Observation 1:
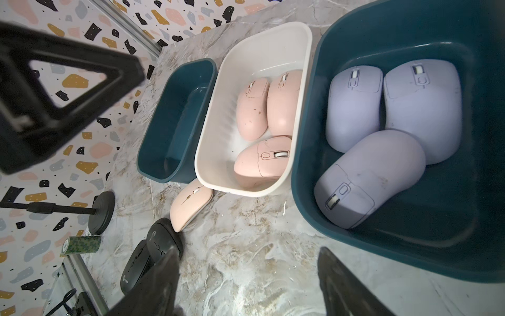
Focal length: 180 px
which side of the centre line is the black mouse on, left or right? left
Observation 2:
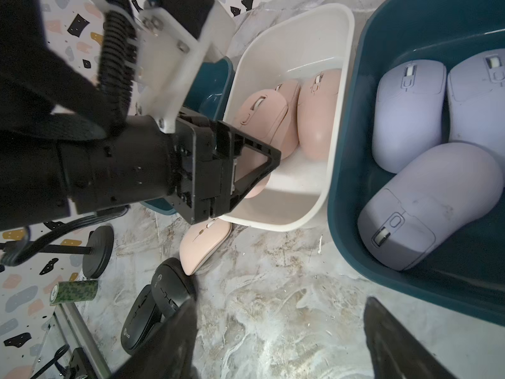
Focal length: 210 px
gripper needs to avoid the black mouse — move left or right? right
